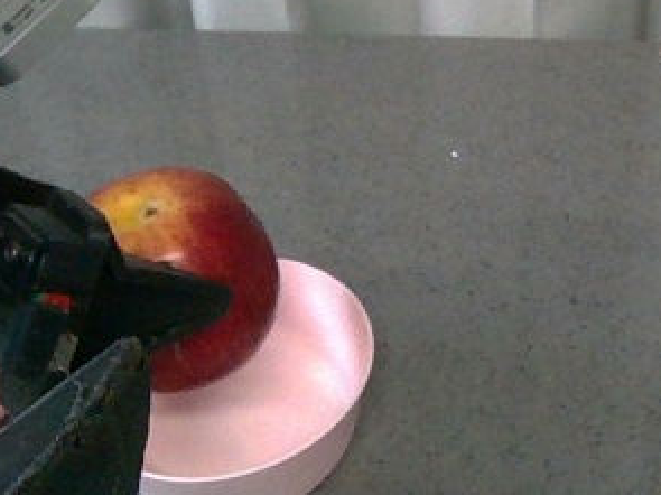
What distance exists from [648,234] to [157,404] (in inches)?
11.05

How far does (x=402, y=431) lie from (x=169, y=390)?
0.101m

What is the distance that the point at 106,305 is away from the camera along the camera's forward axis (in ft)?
1.053

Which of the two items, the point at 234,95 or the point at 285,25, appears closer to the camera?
the point at 234,95

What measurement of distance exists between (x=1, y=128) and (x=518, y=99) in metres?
0.370

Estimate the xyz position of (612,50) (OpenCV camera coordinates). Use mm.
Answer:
(231, -161, 700)

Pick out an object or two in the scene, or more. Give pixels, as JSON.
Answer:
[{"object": "bowl", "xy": [299, 435]}]

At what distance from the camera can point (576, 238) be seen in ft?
1.640

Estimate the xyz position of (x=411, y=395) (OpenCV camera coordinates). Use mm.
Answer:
(38, 67, 417)

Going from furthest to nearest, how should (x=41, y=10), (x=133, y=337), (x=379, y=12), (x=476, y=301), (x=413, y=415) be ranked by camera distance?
(x=379, y=12) > (x=476, y=301) > (x=413, y=415) > (x=133, y=337) > (x=41, y=10)

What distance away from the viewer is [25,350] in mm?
293

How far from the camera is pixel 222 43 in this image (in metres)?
0.761

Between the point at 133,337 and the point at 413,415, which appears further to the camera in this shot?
the point at 413,415

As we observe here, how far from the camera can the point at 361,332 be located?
1.304 ft

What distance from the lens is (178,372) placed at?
1.211 ft

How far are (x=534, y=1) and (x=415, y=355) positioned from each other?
14.51 inches

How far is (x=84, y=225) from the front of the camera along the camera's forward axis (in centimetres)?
30.2

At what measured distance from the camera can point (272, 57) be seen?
0.728 m
